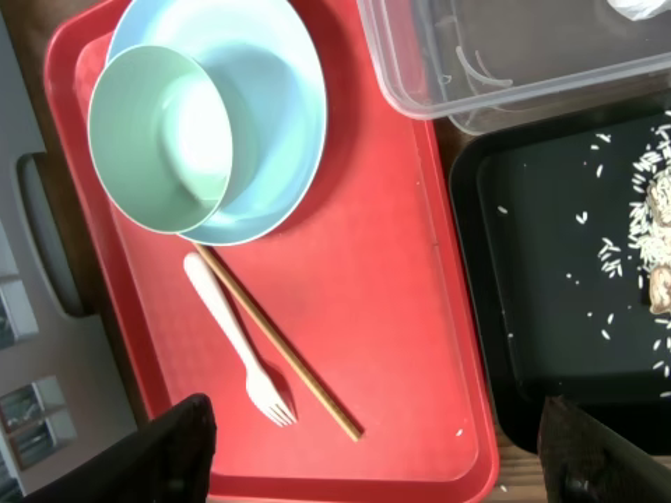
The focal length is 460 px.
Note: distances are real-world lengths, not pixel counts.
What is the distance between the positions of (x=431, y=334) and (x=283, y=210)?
0.13 metres

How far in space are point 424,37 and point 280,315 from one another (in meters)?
0.22

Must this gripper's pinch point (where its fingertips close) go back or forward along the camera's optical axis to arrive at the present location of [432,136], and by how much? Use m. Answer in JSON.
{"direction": "forward", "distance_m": 0.168}

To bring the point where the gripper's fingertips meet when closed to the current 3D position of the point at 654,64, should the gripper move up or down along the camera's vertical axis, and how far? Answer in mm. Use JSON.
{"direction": "up", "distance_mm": 98}

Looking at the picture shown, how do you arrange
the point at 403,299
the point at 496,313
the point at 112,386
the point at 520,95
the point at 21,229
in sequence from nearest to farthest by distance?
the point at 520,95 → the point at 496,313 → the point at 403,299 → the point at 21,229 → the point at 112,386

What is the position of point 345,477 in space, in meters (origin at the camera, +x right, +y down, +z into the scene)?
(0.009, 0.179, 0.359)

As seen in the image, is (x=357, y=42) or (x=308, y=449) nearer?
(x=357, y=42)

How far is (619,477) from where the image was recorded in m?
0.06

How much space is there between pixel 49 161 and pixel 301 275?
26.0 centimetres

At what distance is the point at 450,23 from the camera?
25.5 centimetres

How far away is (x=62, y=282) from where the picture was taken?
423 millimetres

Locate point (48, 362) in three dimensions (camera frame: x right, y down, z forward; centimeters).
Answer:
(-23.6, 9.2, 39.5)

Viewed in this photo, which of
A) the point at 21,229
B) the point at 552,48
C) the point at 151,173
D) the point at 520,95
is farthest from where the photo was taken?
the point at 21,229

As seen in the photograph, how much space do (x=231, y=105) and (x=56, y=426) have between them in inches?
12.20

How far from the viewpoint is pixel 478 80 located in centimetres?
25.5

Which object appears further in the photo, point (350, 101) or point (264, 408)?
point (264, 408)

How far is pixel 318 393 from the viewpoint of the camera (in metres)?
0.34

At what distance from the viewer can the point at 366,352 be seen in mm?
327

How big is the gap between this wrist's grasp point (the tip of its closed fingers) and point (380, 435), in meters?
0.27

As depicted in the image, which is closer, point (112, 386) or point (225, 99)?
point (225, 99)

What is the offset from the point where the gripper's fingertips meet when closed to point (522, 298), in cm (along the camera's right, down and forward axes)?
(10.8, -0.5, 17.9)

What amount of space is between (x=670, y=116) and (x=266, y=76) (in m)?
0.24

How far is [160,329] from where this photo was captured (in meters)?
0.41

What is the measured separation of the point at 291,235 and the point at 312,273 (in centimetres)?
3.1

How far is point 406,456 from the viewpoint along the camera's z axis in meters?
0.33

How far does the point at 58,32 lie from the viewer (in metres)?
0.36

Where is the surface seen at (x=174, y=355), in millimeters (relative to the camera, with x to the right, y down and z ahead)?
(-139, 91, 409)
